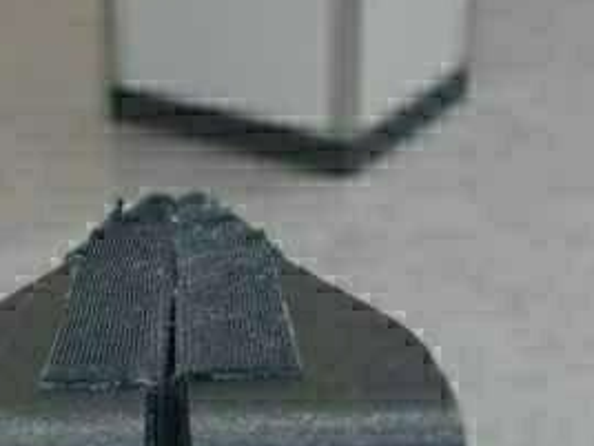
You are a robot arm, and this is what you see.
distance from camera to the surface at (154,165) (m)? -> 2.92 meters
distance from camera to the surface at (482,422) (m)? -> 2.11 meters
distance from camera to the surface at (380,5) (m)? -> 2.80 meters
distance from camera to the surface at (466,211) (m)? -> 2.73 meters
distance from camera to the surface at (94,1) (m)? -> 3.92 meters
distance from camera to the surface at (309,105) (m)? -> 2.85 meters
